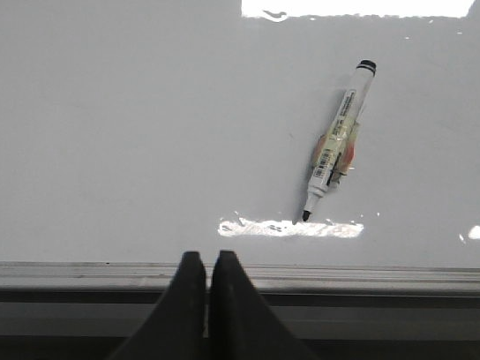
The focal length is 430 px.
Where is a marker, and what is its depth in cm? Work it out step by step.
Position in the image: (336, 144)
Opposite edges: (320, 136), (354, 147)
Apparent span = √((354 - 320)² + (147 - 136)²) = 36 px
Physical span ≈ 2.7 cm
Distance = focal length · physical span / apparent span = 430 · 2.7 / 36 = 32.2 cm
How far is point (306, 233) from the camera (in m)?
0.337
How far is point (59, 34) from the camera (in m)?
0.369
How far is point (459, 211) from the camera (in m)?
0.346
